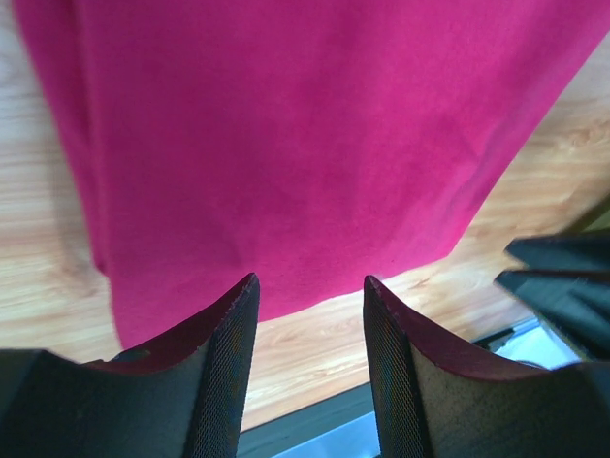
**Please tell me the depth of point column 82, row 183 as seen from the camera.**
134 mm from the camera.

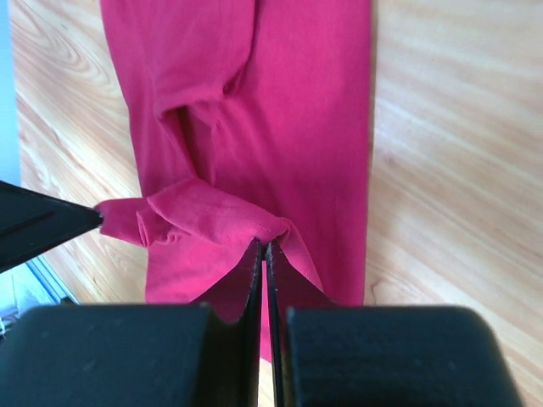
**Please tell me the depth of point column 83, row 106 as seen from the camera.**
354 mm from the camera.

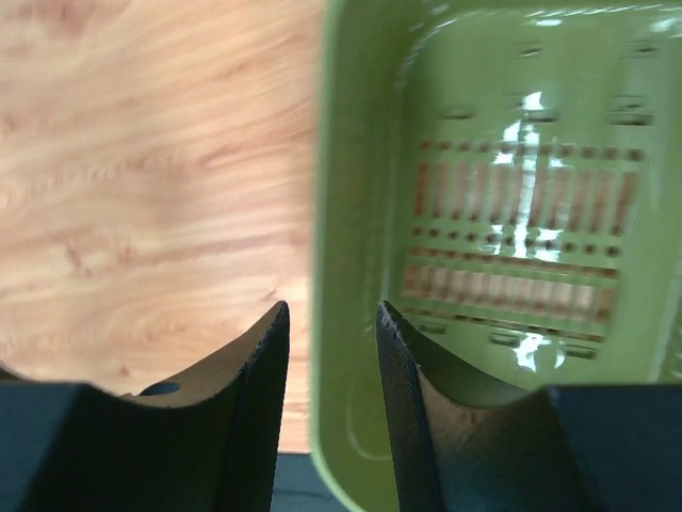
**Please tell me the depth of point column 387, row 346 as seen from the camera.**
122 mm from the camera.

